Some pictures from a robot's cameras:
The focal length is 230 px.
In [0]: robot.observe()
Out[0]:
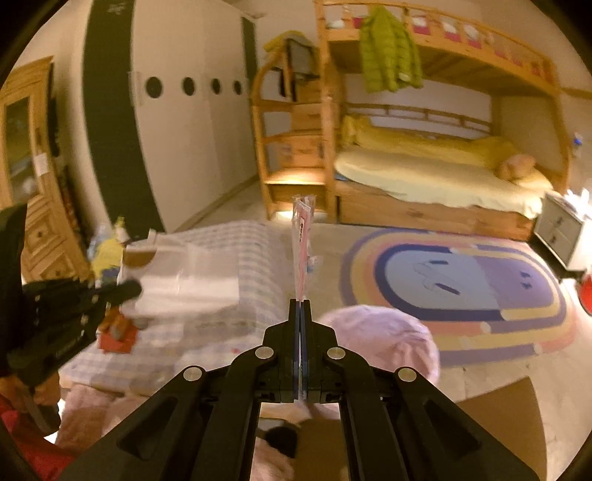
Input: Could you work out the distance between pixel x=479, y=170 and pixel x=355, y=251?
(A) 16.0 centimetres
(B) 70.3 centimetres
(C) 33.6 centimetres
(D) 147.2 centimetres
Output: (D) 147.2 centimetres
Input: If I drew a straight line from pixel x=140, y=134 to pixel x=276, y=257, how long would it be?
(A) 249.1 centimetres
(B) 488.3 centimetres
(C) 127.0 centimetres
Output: (C) 127.0 centimetres
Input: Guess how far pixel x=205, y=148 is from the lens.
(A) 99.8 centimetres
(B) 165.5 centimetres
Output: (B) 165.5 centimetres
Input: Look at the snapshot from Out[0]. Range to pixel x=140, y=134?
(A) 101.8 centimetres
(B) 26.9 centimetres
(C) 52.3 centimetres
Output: (A) 101.8 centimetres
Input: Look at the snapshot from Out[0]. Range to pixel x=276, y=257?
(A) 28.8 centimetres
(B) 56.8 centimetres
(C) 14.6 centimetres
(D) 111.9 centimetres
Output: (B) 56.8 centimetres
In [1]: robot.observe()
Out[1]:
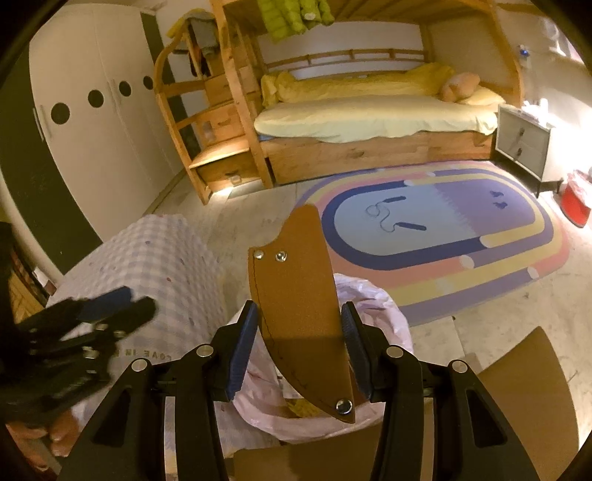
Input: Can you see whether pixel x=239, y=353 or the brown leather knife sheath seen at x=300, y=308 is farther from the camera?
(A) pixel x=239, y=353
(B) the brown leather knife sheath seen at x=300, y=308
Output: (B) the brown leather knife sheath seen at x=300, y=308
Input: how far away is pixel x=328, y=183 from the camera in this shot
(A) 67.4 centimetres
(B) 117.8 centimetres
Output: (B) 117.8 centimetres
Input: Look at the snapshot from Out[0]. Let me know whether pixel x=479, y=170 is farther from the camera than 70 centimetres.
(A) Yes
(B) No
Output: (A) Yes
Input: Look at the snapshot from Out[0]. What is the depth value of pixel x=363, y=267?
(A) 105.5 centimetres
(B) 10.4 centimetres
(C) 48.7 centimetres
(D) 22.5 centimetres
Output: (A) 105.5 centimetres
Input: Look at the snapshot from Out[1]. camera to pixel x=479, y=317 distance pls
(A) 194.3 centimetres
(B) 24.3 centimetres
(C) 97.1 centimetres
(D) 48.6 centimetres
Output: (D) 48.6 centimetres
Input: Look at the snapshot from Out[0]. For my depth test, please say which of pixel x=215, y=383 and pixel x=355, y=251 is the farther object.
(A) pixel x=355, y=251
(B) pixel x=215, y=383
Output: (A) pixel x=355, y=251
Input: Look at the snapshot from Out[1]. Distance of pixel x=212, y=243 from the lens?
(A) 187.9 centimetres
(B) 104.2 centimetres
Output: (B) 104.2 centimetres
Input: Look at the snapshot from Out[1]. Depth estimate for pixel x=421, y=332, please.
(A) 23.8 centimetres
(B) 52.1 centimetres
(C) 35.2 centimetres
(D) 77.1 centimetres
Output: (B) 52.1 centimetres
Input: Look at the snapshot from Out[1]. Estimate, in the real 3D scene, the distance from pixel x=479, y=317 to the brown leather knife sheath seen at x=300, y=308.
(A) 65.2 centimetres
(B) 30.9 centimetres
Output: (A) 65.2 centimetres
